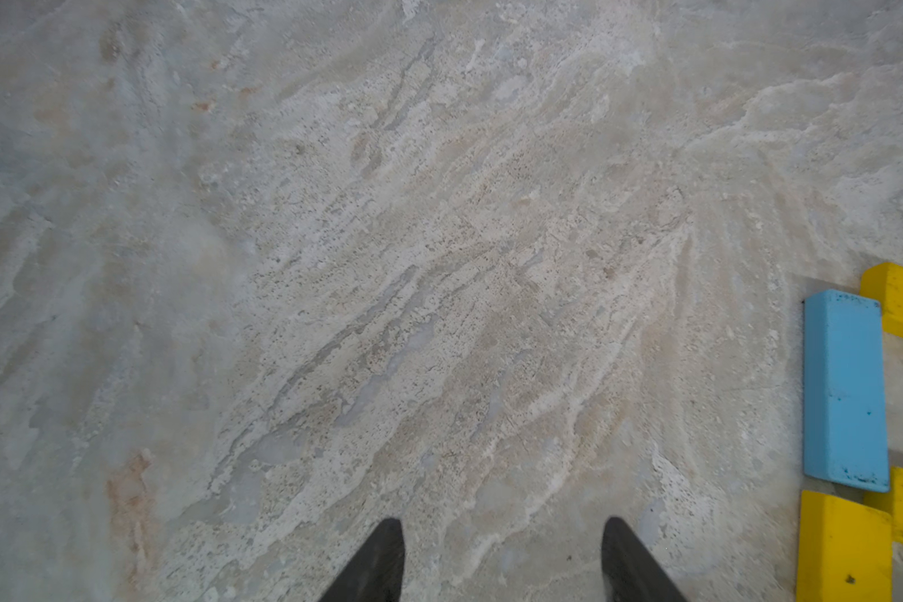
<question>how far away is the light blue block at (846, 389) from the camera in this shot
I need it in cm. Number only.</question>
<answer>18.3</answer>
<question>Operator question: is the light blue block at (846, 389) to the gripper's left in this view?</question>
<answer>no</answer>
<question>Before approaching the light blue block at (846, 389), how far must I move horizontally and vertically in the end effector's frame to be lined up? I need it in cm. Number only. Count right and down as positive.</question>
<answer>(16.3, 2.4)</answer>
